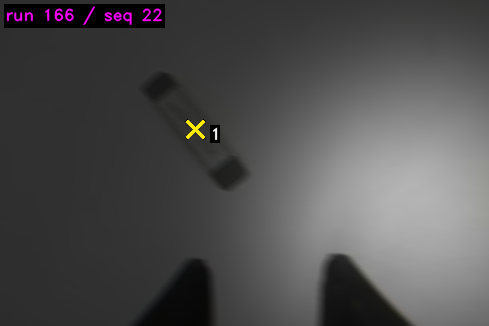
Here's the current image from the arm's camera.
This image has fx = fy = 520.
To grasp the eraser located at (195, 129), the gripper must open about 0.015 meters.
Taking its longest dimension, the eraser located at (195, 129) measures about 0.063 meters.
